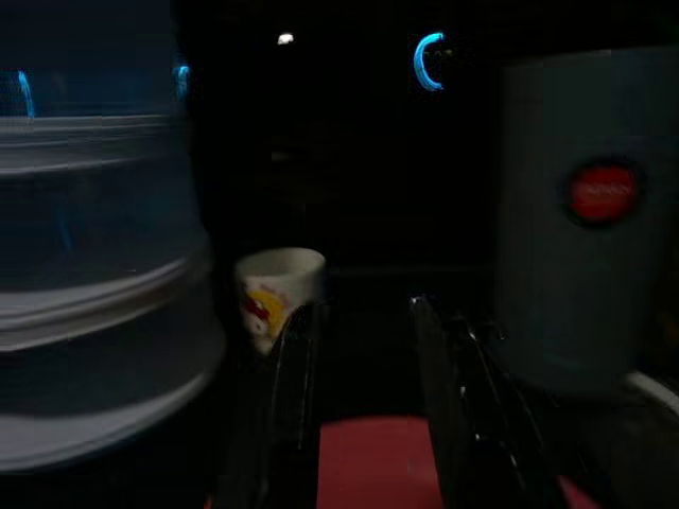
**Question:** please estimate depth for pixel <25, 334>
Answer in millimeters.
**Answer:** It's roughly 265 mm from the lens.

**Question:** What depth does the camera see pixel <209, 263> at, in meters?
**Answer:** It's 0.368 m away.

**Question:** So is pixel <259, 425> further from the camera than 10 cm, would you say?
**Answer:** no

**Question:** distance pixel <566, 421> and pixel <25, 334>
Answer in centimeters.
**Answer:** My estimate is 37.8 cm.

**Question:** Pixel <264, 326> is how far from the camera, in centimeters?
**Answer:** I'd say 39.4 cm.

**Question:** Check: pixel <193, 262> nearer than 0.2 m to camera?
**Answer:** no

